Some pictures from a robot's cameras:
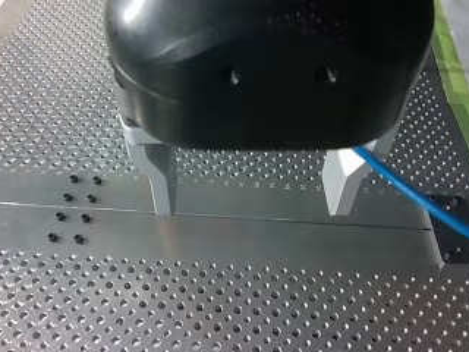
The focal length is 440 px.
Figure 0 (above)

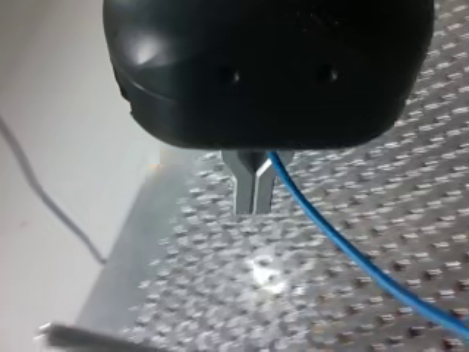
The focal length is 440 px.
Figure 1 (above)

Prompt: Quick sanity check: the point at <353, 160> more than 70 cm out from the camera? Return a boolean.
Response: False

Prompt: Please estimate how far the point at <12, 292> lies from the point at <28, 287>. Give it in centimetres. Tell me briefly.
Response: Close to 1.9 cm.

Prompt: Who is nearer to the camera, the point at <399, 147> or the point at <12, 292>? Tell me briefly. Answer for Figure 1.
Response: The point at <399, 147> is closer.

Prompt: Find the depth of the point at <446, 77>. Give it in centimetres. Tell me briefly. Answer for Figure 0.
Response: Roughly 74.7 cm from the viewpoint.

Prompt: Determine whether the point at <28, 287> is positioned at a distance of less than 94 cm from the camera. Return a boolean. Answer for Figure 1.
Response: True

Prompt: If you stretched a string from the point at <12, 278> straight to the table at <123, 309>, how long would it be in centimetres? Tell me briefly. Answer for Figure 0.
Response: Somewhere around 13.1 cm.

